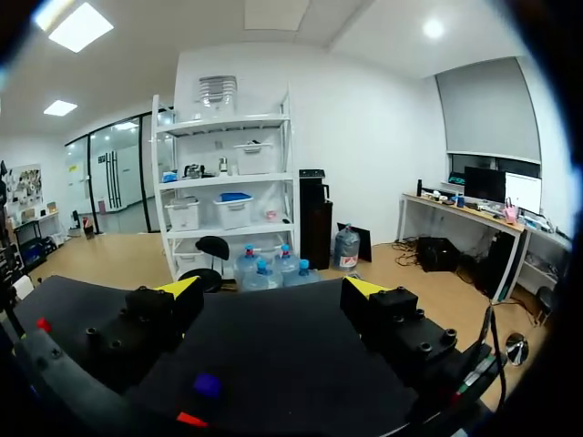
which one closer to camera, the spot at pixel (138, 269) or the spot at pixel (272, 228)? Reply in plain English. The spot at pixel (272, 228) is closest.
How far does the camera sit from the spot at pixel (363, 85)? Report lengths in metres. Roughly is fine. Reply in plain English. Its depth is about 1.7 meters.
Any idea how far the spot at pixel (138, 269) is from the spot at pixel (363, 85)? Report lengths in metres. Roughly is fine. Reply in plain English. Somewhere around 3.5 meters.
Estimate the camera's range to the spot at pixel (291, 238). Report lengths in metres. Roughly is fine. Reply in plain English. Depth: 1.6 meters.
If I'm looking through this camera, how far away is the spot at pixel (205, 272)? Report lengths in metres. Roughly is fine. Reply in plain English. 1.2 meters, roughly.
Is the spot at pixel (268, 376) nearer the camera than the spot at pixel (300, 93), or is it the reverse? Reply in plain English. That's the spot at pixel (268, 376).
